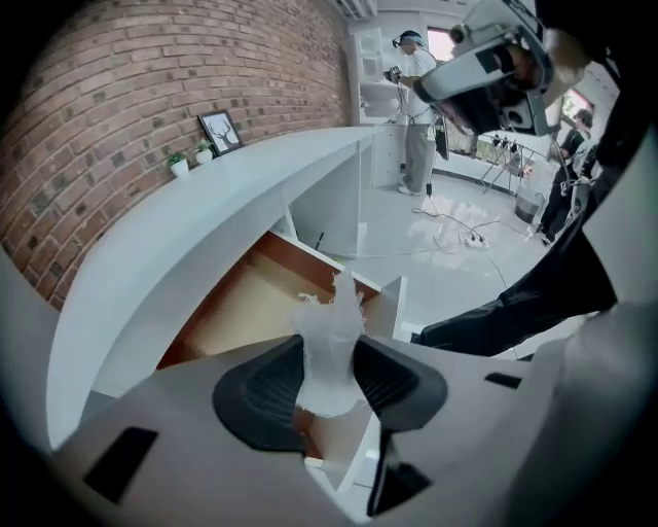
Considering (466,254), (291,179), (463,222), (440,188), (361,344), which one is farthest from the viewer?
(440,188)

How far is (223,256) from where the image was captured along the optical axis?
16.4 cm

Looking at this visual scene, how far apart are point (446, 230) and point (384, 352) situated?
1521 millimetres

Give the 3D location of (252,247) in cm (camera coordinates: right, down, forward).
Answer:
(-17.6, -3.6, 33.4)

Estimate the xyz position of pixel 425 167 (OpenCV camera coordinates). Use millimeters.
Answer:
(1029, -1030, 1358)

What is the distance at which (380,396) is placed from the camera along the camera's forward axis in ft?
0.25

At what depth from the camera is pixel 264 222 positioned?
0.711 feet

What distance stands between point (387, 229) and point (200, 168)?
122.6 cm

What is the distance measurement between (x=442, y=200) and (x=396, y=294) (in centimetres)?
197.6

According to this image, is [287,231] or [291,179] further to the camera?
[287,231]

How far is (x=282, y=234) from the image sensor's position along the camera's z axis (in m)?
0.28

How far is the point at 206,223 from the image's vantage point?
0.09 metres

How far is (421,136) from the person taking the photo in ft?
3.83

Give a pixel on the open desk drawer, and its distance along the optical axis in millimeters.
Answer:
(247, 304), 287 millimeters

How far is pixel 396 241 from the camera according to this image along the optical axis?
1.11 meters

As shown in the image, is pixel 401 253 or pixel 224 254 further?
pixel 401 253

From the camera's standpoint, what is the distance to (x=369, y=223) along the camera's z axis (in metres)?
1.28

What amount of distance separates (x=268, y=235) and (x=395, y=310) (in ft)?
0.84
